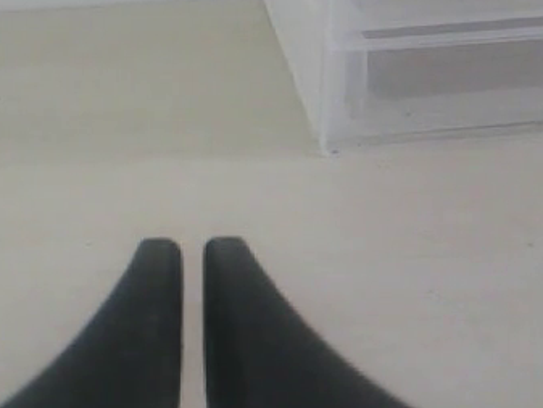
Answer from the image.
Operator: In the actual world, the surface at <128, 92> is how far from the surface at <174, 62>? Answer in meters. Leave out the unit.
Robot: 0.054
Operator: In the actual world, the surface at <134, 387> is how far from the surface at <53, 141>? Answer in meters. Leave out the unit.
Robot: 0.442
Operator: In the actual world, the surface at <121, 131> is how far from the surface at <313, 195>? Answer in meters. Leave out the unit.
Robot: 0.137
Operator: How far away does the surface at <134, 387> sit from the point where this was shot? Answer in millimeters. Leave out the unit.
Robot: 75
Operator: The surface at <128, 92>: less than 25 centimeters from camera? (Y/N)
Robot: N
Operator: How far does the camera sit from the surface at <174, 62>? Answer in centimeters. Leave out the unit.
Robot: 58.0
